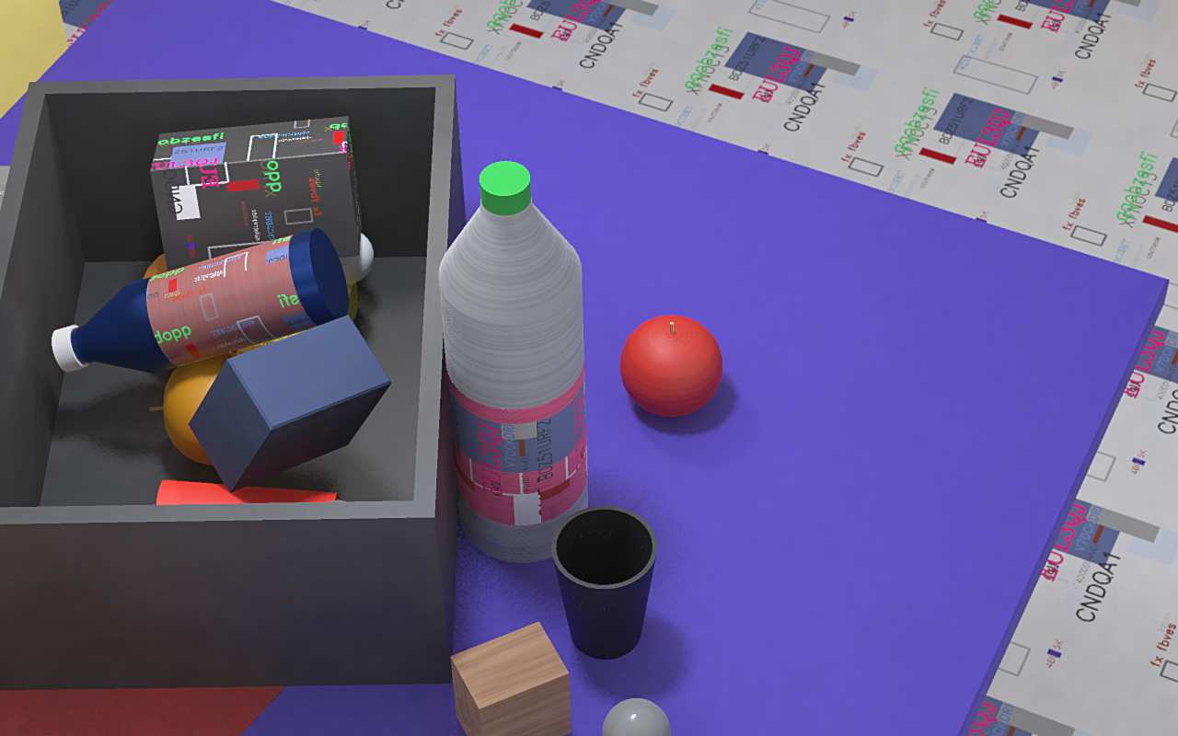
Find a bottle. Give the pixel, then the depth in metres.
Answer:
(514, 371), 1.497 metres

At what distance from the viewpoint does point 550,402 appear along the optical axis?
152.7 cm

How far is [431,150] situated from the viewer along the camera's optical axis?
1.751 meters

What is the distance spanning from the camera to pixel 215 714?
155.8 centimetres

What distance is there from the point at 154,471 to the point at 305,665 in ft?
0.713

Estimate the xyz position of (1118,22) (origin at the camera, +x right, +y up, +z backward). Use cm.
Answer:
(73.5, 48.0, -338.6)

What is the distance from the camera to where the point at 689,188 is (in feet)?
6.171

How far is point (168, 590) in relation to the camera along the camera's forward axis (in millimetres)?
1496

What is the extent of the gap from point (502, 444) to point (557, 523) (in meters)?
0.094

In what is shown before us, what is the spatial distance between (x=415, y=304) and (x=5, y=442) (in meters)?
0.343

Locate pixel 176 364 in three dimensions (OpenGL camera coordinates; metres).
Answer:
(-0.278, 0.002, -1.642)

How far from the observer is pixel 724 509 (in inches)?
65.56

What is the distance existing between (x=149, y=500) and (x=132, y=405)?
0.091 meters

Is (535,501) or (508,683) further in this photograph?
(535,501)

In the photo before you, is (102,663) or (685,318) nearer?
(102,663)

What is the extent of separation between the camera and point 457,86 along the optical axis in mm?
1966

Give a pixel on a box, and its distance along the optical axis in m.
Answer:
[255, 188], 1.666 m

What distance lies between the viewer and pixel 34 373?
1.664 m

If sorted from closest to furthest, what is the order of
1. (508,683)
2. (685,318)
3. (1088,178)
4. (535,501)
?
(508,683), (535,501), (685,318), (1088,178)
